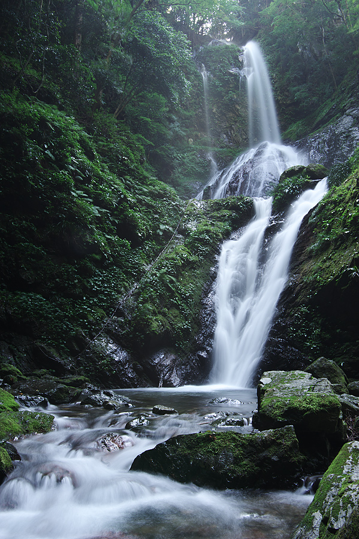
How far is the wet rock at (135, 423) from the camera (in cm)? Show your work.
Edges: (125, 426), (148, 420)
True span ≈ 36.9 cm
Span in pixels = sqrt((148 - 125)^2 + (426 - 420)^2) = 24 px
Focal length ≈ 310 px
Distance from the camera = focal length * true span / span in pixels = 310 * 36.9 / 24 = 476.6 cm
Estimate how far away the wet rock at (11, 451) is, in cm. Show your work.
Edges: (4, 441), (19, 460)
True span ≈ 28.2 cm
Span in pixels = sqrt((19 - 4)^2 + (460 - 441)^2) = 24 px
Distance from the camera = focal length * true span / span in pixels = 310 * 28.2 / 24 = 364.2 cm
